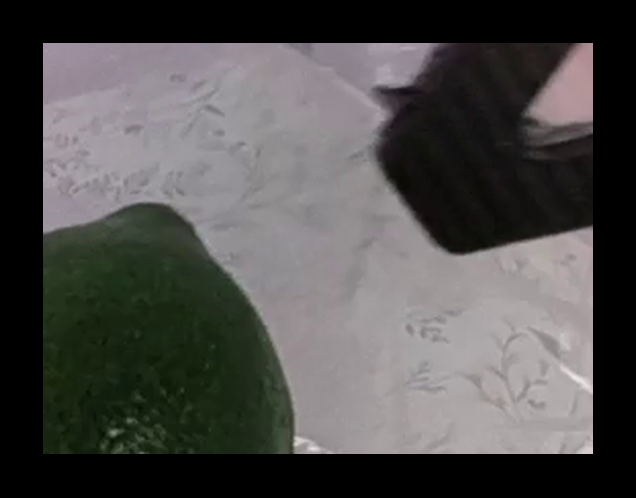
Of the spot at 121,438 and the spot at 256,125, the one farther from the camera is the spot at 256,125.
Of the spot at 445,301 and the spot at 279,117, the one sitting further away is the spot at 279,117.
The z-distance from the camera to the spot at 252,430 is nine centimetres.
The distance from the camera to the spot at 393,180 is eight centimetres.
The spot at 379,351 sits thirty-seven centimetres from the camera.
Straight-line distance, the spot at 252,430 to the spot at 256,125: forty-seven centimetres.
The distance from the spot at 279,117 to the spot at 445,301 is twenty-three centimetres.
